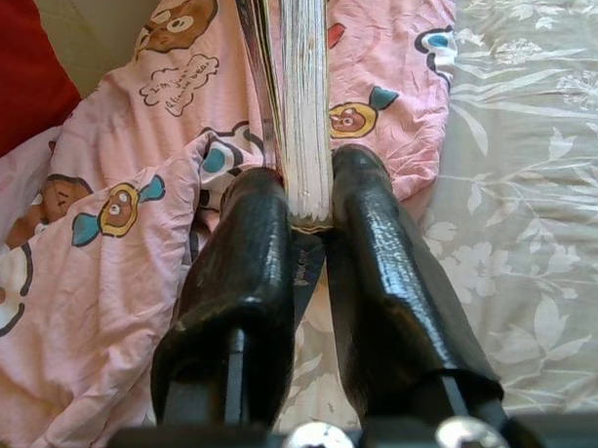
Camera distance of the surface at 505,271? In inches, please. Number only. 15.4
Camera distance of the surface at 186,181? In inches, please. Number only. 17.0
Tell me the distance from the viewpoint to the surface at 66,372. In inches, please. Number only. 14.6
